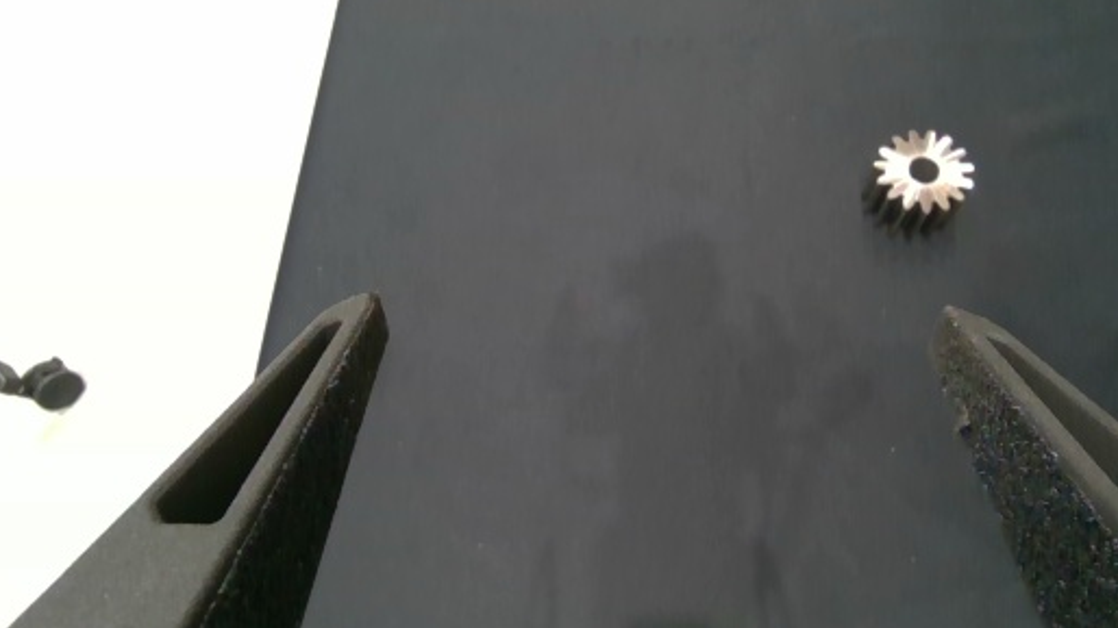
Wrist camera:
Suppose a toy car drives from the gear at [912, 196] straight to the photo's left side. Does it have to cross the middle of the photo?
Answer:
yes
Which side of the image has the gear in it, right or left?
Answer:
right
